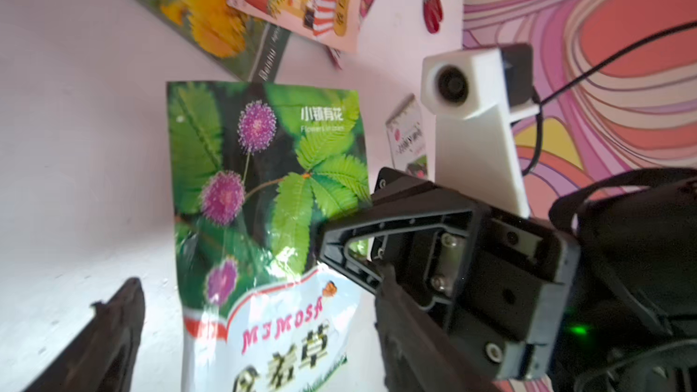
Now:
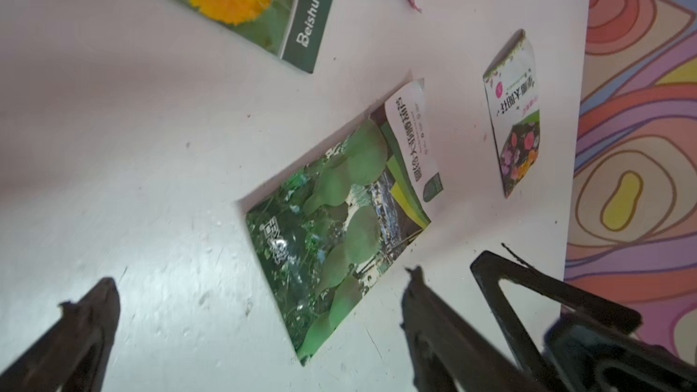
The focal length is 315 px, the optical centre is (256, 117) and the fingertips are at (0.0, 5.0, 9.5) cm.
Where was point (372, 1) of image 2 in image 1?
[309, 58]
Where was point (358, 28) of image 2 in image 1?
[300, 74]
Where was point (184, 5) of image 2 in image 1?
[190, 40]
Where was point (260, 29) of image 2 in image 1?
[236, 63]
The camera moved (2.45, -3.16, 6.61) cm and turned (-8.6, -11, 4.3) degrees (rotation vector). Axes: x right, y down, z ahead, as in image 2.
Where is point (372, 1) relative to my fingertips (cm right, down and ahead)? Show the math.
Same point in image 1: (309, 58)
Lens distortion: small
Without the rotation = (309, 58) rotated by (8.6, 11, -4.3) degrees = (371, -4)
Parallax in y = -4 - 1 = -5 px, too small to triangulate
Estimated depth: about 21.5 cm
Right of the camera: about 7.9 cm
Down from the camera: about -7.4 cm
Offset = (right, down, depth) - fingertips = (7.9, -7.4, 21.5) - (0.0, 5.0, 9.5) = (7.9, -12.4, 12.0) cm
Would closing now pinch that exact spot? no
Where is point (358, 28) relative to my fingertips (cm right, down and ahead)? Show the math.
Same point in image 1: (300, 74)
Lens distortion: small, but non-square pixels can throw off triangulation
Estimated depth: about 21.0 cm
Right of the camera: about 6.8 cm
Down from the camera: about -5.5 cm
Offset = (right, down, depth) - fingertips = (6.8, -5.5, 21.0) - (0.0, 5.0, 9.5) = (6.8, -10.5, 11.5) cm
Would closing now pinch that exact spot? no
